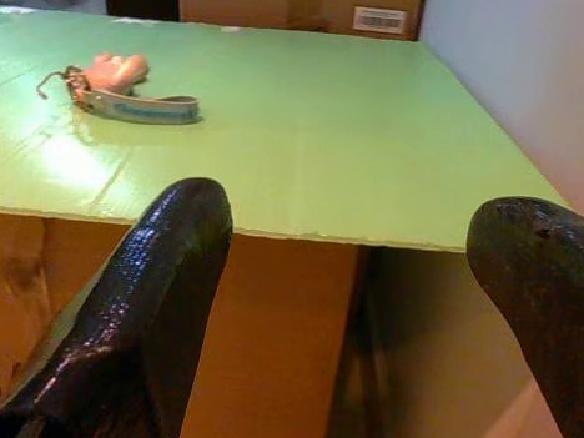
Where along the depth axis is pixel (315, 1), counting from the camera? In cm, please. 69.1cm
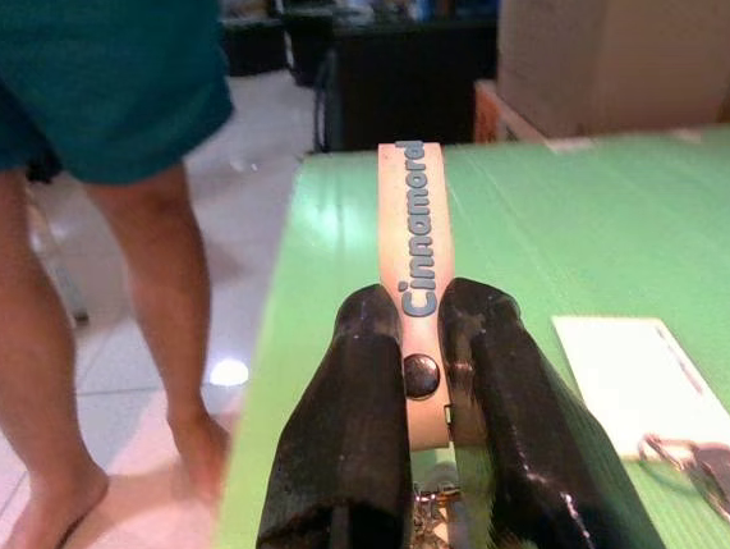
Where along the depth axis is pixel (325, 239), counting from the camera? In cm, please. 35.2cm
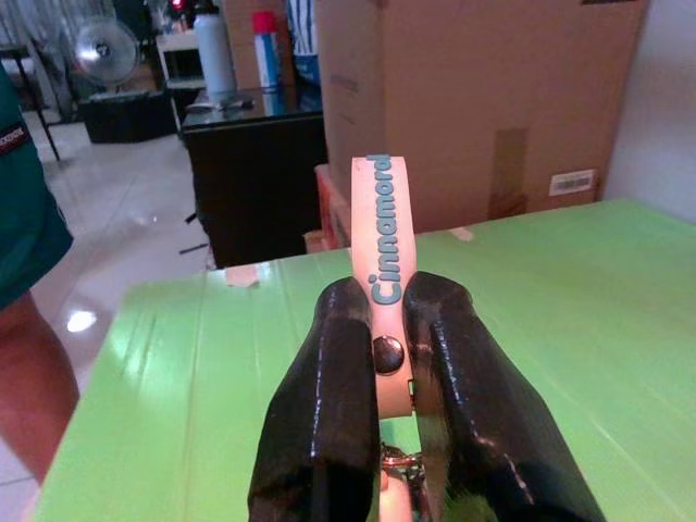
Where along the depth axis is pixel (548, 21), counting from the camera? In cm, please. 48.7cm
